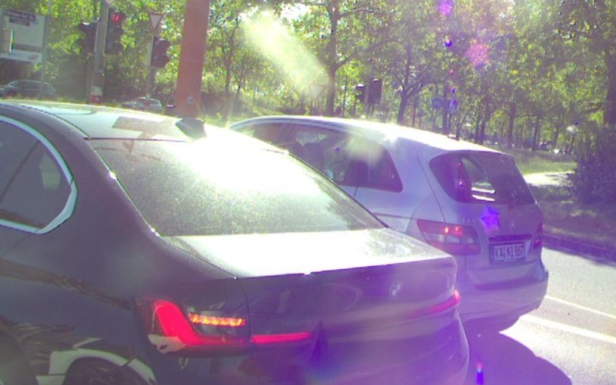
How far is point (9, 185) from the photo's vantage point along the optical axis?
3.21m

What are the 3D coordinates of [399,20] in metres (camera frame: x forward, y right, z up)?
(37.74, 4.64, 8.44)

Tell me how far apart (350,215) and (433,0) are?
31.0m

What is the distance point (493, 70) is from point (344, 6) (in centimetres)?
1057

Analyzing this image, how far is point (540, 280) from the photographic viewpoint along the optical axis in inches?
226

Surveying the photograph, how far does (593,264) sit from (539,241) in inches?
245

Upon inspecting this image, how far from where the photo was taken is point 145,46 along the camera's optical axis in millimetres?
75279

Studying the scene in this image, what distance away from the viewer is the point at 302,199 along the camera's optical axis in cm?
336

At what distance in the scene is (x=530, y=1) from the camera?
31.4 m

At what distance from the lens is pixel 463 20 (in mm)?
29753

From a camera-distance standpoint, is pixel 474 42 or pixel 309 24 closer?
pixel 474 42

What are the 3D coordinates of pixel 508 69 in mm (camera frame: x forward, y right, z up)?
(29405, 8094, 4765)

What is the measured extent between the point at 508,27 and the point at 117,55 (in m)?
20.5

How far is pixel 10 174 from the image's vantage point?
3.06 metres

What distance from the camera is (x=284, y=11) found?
34.6 meters

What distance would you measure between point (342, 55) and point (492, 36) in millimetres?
9077

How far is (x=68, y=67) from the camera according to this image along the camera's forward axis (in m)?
80.8

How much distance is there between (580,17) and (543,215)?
25.6 m

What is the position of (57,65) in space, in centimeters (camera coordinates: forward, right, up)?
(7840, -2361, 1200)
